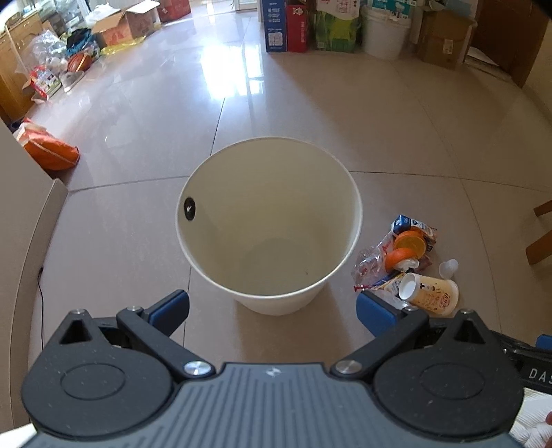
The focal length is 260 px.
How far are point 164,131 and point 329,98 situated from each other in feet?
2.005

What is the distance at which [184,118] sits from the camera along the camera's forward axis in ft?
2.727

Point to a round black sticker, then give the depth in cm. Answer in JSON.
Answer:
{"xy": [188, 208], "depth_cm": 35.2}

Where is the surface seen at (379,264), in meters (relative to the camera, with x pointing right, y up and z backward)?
(0.221, -0.073, -0.535)

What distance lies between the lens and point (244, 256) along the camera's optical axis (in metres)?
0.552

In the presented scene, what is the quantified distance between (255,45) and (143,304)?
53.03 inches

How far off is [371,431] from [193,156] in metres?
0.797

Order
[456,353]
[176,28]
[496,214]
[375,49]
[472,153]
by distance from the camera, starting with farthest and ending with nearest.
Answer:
[176,28]
[375,49]
[472,153]
[496,214]
[456,353]

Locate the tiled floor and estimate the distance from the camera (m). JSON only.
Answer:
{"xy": [311, 121], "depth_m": 0.795}

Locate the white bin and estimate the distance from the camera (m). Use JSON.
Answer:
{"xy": [269, 223], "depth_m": 0.543}

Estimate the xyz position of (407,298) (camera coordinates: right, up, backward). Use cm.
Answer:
(25.2, -13.0, -44.9)

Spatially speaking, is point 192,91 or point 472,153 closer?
point 472,153

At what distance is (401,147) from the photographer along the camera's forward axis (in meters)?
0.732

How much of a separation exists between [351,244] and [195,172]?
0.779 feet

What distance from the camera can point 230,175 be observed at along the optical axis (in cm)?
42.0

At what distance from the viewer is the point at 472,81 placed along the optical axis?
40.97 inches

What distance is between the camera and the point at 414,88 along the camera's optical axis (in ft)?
3.010

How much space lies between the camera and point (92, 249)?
1.945ft

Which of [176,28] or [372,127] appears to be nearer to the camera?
[372,127]

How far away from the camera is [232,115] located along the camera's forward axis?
823 millimetres
